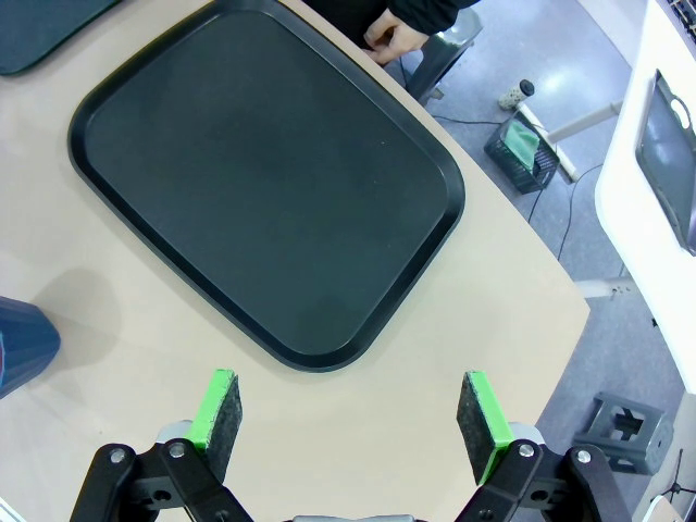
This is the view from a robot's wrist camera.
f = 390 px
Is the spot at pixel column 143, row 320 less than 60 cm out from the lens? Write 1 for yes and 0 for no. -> 1
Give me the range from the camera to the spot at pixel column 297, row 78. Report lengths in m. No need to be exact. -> 0.36 m
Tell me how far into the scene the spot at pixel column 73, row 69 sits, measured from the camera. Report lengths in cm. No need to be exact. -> 28 cm
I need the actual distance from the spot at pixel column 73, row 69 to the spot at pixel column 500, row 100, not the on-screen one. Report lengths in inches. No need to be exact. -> 69 in
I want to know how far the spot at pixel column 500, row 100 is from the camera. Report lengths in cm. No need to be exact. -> 161 cm
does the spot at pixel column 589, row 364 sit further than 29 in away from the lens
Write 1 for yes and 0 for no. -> 1
